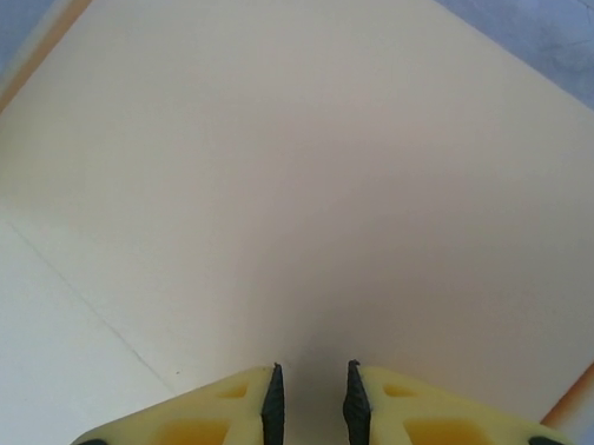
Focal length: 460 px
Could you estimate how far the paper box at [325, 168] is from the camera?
139 mm
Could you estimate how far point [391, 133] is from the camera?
136 mm
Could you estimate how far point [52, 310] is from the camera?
154 mm
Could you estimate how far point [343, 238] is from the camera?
136 mm
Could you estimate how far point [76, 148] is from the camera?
157 mm
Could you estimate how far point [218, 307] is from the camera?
142 mm
